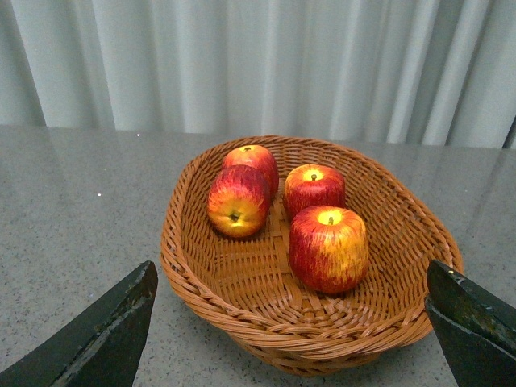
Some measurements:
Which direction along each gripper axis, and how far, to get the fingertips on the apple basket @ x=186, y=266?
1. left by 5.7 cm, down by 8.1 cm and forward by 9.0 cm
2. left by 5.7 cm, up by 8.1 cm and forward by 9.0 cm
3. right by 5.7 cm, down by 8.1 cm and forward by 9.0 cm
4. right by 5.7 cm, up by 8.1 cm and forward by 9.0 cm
1

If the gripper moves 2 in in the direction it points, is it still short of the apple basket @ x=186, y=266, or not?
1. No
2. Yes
2

